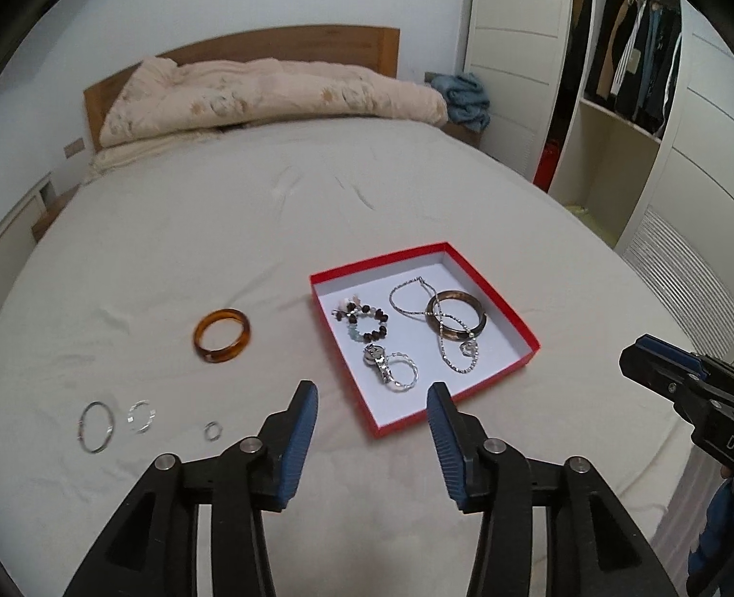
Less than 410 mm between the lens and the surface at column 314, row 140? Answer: No
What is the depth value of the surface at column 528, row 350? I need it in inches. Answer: 12.0 in
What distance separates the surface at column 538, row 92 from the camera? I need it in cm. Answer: 106.0 cm
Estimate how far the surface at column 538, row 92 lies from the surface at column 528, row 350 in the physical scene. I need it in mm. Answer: 1526 mm
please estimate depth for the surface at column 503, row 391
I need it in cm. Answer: 29.2 cm
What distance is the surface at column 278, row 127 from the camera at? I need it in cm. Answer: 104.7 cm
